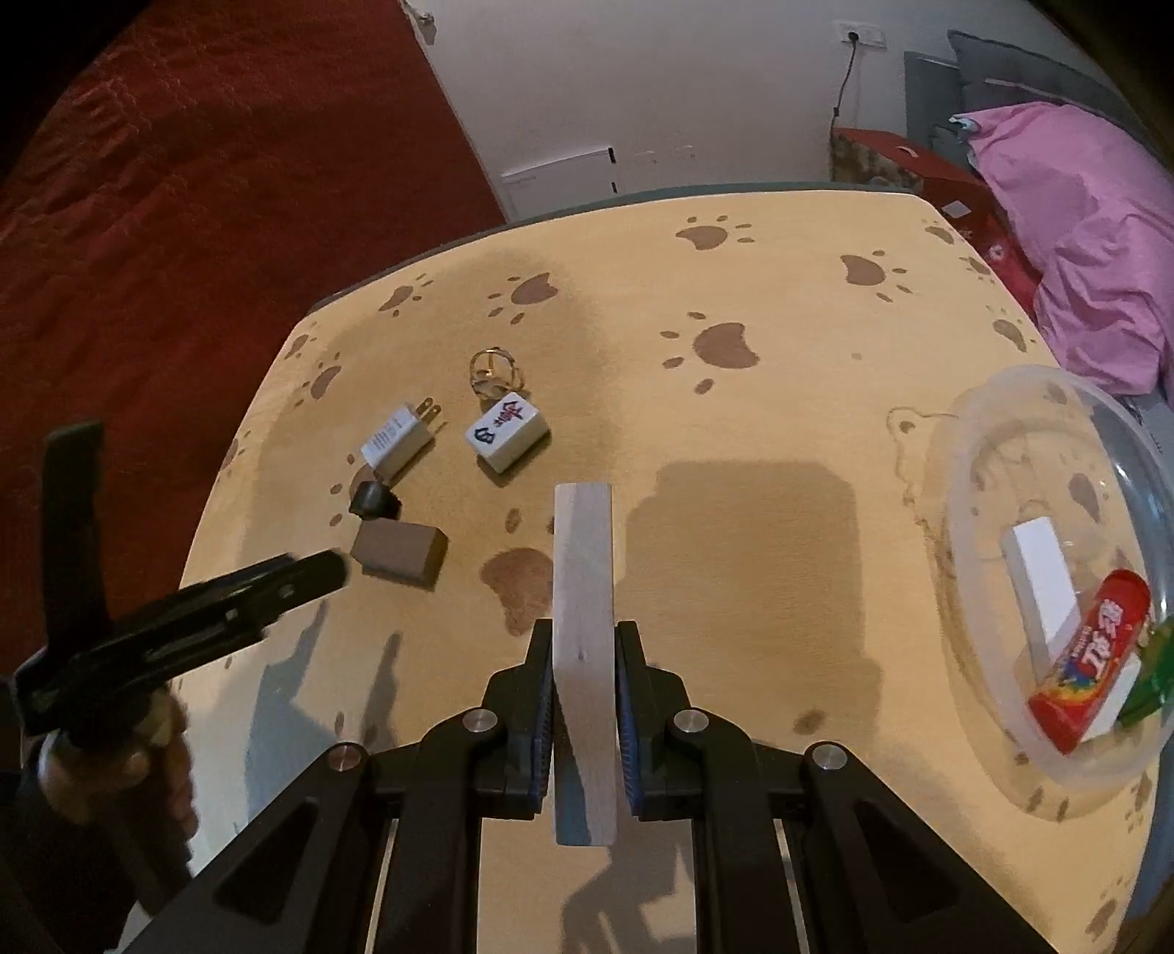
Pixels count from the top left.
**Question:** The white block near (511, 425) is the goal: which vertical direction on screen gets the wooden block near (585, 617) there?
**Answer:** Up

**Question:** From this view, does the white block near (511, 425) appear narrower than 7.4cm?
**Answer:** Yep

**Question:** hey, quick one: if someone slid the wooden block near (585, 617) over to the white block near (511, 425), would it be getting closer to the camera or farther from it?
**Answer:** Farther

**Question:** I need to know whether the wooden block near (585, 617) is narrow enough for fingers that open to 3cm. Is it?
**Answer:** Yep

